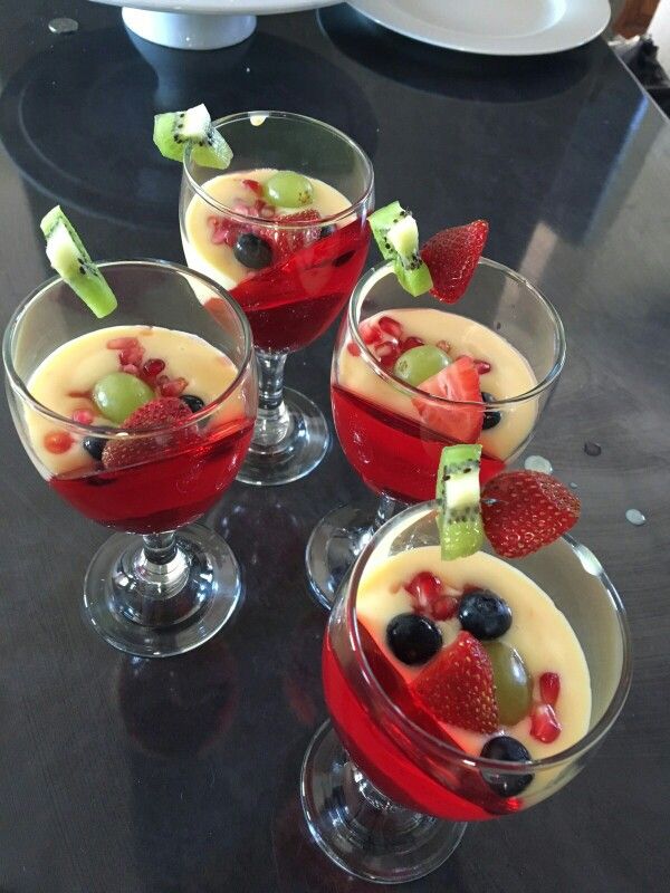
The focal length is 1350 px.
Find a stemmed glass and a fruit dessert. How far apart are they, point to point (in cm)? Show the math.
Stemmed glass: at (418, 770), depth ≈ 37.3 cm
Fruit dessert: at (468, 644), depth ≈ 38.4 cm
Difference in the image plane ≈ 3.7 cm
Depth difference = 38.4 - 37.3 = 1.1 cm
Total distance = √(difference in the image plane² + depth difference²) = √(3.7² + 1.1²) = 3.9 cm
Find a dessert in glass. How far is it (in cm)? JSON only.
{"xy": [430, 393], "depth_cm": 46.0}
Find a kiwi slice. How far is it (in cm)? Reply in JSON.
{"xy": [459, 501], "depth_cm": 39.7}
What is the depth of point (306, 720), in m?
0.467
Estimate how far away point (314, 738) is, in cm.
46.3
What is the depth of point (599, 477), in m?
0.557
